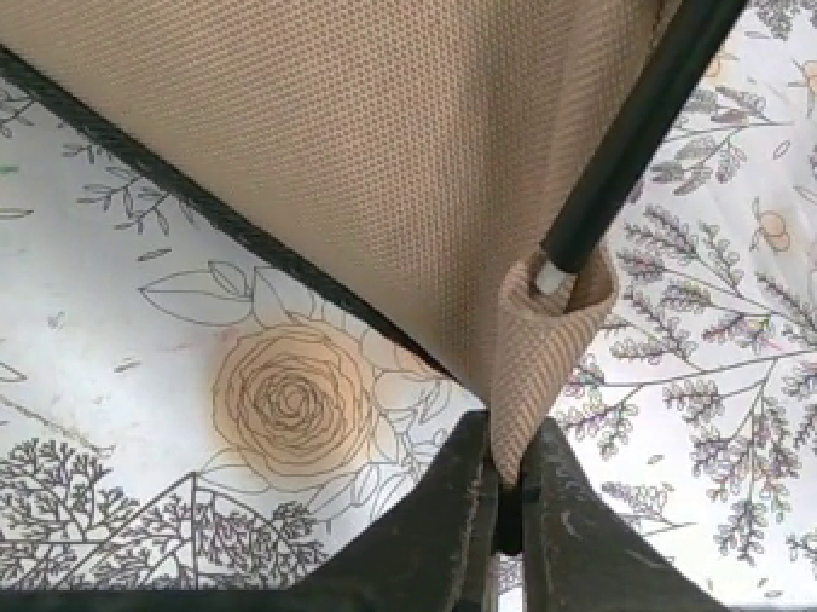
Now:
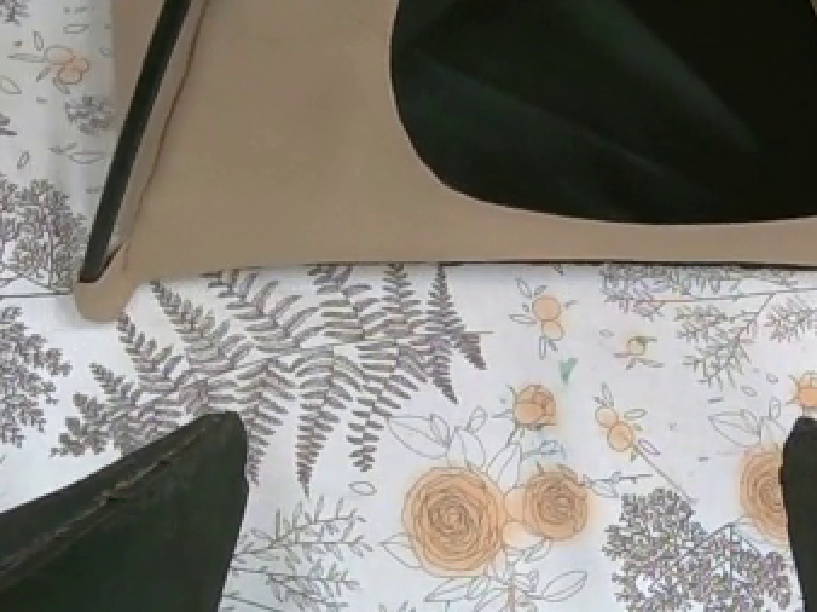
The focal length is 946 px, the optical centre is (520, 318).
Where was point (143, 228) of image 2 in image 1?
out of view
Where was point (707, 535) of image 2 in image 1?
[138, 508]
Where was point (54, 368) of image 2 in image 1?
out of view
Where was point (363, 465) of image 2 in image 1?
out of view
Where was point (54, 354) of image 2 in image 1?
out of view
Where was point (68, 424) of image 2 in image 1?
out of view
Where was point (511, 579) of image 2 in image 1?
out of view
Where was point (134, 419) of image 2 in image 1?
out of view
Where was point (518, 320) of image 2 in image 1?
out of view
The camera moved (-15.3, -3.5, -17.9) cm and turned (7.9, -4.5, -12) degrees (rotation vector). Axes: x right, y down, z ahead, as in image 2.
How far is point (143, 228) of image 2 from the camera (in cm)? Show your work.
In image 1: out of view, so can't triangulate
Depth by eye ≈ 30.4 cm
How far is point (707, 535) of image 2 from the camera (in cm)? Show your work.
In image 1: (138, 508)
Lens distortion: small
With the camera's turn undone = (138, 508) rotated by (-7.9, 4.5, 12) degrees = (167, 562)
Parallax in x = 167 − 707 = -540 px
Pixels from centre = 167 − 520 = -353 px
Depth = (focal length × move right − pixels from centre × move ahead) ÷ parallax = (946 × (-15.3) − (-353) × (-17.9)) ÷ (-540) = (-14473.8 − 6318.7) ÷ (-540) = -20792.5 ÷ (-540) = 38.5 cm
